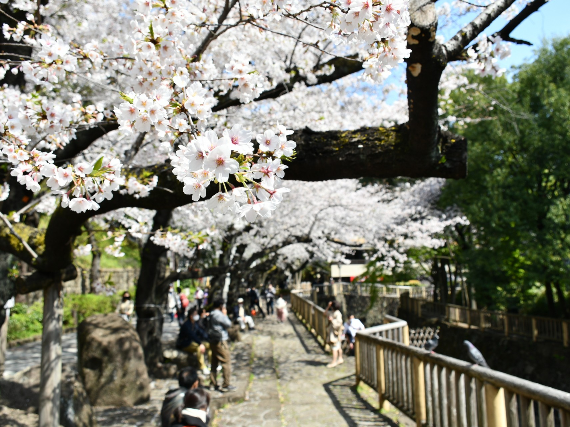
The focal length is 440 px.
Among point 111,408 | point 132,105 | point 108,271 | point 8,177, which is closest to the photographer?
point 132,105

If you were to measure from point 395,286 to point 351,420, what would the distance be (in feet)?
64.7

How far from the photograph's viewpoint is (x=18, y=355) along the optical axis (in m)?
13.3

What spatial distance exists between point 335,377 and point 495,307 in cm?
974

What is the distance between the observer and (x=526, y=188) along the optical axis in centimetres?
1412

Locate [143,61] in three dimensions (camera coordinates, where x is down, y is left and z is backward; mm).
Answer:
(-995, 930, -2882)

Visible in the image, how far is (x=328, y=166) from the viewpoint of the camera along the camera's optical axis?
119 inches

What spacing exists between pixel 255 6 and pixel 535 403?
12657 millimetres

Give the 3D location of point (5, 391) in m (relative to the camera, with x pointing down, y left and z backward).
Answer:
(2.51, 3.94, -6.20)

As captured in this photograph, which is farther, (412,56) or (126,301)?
(126,301)

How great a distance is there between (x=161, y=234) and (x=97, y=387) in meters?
3.16

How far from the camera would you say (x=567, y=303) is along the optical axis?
16.4m

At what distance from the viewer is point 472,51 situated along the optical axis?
328 centimetres

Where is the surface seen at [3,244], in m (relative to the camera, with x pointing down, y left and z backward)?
(0.31, 2.76, -4.30)

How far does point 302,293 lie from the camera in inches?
1196

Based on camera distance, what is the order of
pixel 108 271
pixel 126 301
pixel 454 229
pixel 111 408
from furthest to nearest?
pixel 108 271 → pixel 454 229 → pixel 126 301 → pixel 111 408

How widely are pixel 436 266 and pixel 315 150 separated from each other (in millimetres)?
20142

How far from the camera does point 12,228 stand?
3.83 m

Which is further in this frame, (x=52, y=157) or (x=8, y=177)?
(x=8, y=177)

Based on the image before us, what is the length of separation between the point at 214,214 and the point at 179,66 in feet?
24.0

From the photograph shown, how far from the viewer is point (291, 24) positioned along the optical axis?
289 inches

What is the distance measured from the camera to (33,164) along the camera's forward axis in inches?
100

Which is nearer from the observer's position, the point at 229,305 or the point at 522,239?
the point at 522,239
